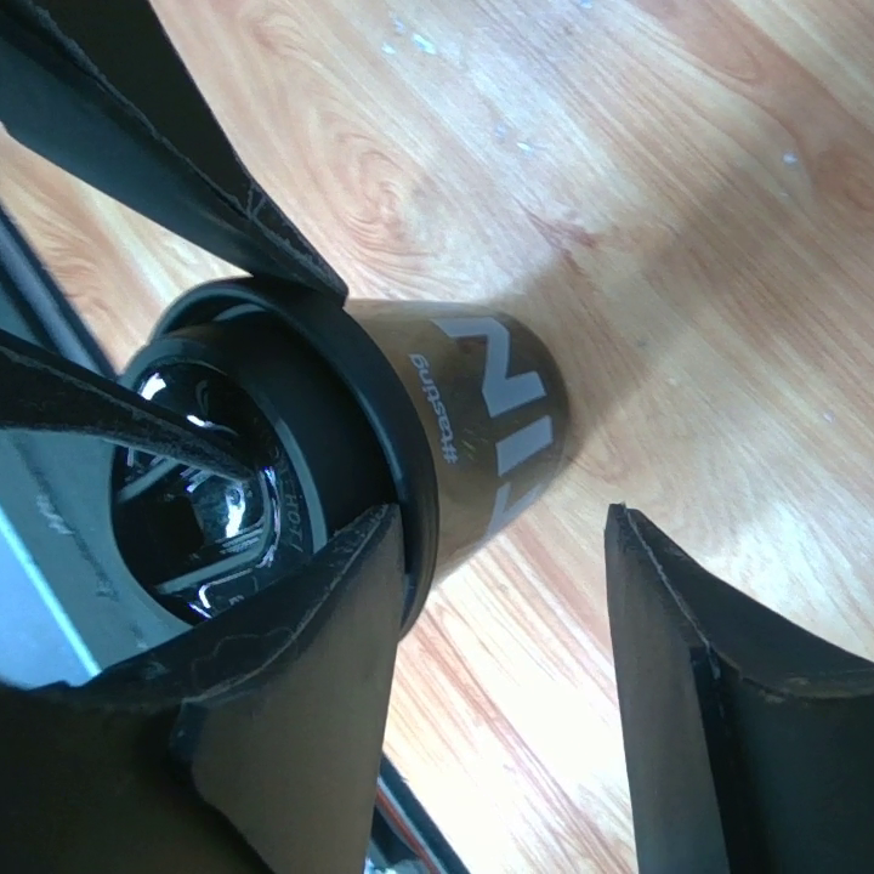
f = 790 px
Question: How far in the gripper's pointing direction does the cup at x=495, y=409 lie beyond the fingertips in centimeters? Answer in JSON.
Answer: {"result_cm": 3.9}

